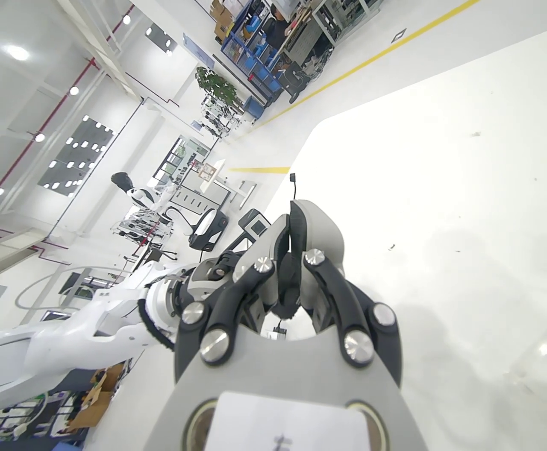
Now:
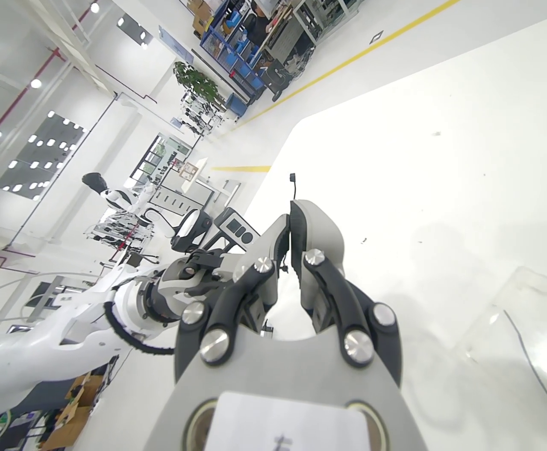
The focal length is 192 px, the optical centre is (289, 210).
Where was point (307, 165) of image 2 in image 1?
[327, 168]
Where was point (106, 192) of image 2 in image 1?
[131, 191]
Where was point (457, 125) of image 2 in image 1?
[500, 125]
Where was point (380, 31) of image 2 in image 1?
[402, 29]
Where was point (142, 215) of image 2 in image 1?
[164, 213]
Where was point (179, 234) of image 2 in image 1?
[197, 232]
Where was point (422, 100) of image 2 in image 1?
[457, 98]
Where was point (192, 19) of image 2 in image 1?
[214, 25]
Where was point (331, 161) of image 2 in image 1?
[354, 163]
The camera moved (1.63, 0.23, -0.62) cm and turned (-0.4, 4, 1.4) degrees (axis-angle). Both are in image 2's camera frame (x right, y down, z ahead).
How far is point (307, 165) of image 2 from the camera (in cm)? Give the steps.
Match in image 1: (327, 168)
Lens distortion: small
Corrected for the turn = (327, 168) rotated by (0.4, -4, -1.4) degrees = (312, 166)
Parallax in x = 312 - 307 = 5 px, too small to triangulate
Estimated depth ≈ 54.1 cm
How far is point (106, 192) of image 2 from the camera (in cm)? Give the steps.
Match in image 1: (131, 191)
Lens distortion: small
Corrected for the turn = (131, 191) rotated by (0.4, -4, -1.4) degrees = (107, 193)
Parallax in x = 107 - 106 = 1 px, too small to triangulate
Estimated depth ≈ 224.0 cm
